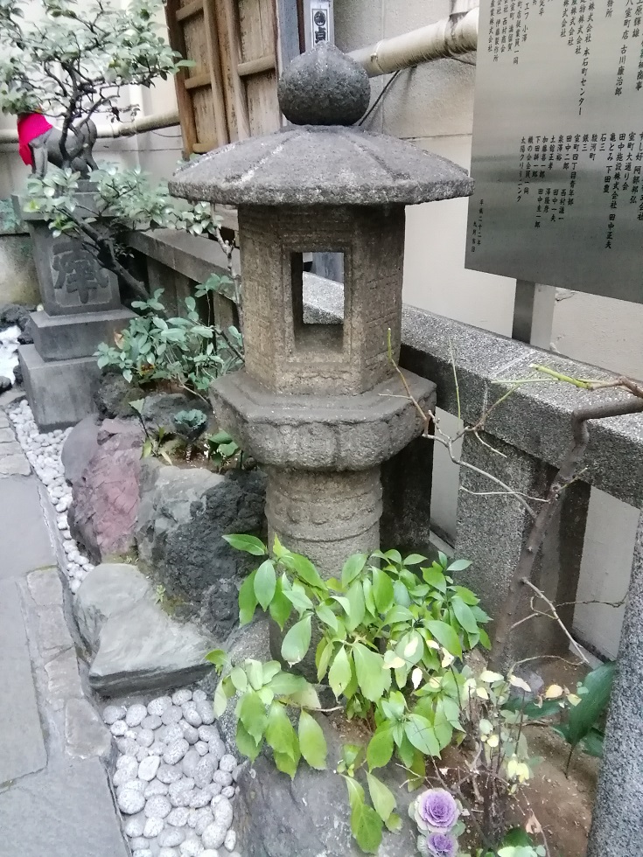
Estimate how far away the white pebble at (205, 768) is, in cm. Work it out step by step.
Endpoints: (211, 754), (198, 786)
Real size ~ 14.7 cm
Apparent size = sqrt((211 - 198)**2 + (786 - 754)**2) = 35 px
Focal length ~ 620 px
Depth = focal length * real size / apparent size = 620 * 14.7 / 35 = 260.4 cm
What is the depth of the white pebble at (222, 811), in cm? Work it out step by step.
Endpoints: (222, 795), (226, 829)
Real size ~ 13.2 cm
Apparent size = sqrt((226 - 222)**2 + (829 - 795)**2) = 34 px
Depth = focal length * real size / apparent size = 620 * 13.2 / 34 = 240.7 cm
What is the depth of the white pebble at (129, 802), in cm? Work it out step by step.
Endpoints: (117, 801), (145, 801)
Real size ~ 11.2 cm
Apparent size = 145 - 117 = 28 px
Depth = focal length * real size / apparent size = 620 * 11.2 / 28 = 248.0 cm
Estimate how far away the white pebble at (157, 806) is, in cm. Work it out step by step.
Endpoints: (144, 808), (171, 808)
Real size ~ 10.7 cm
Apparent size = 171 - 144 = 27 px
Depth = focal length * real size / apparent size = 620 * 10.7 / 27 = 245.7 cm
